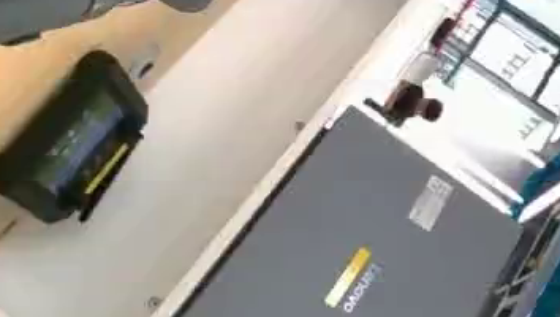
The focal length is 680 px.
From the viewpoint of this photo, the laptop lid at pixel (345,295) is 72.4 cm away.
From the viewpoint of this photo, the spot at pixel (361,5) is 109.0 cm away.
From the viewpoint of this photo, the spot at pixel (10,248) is 87.0 cm away.
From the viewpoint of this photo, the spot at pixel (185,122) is 97.0 cm away.
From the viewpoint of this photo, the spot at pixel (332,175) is 77.4 cm away.
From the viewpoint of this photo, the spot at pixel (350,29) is 107.0 cm away.
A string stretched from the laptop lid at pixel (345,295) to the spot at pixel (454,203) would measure 17.2 cm.
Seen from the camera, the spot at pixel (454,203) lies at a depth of 78.1 cm.
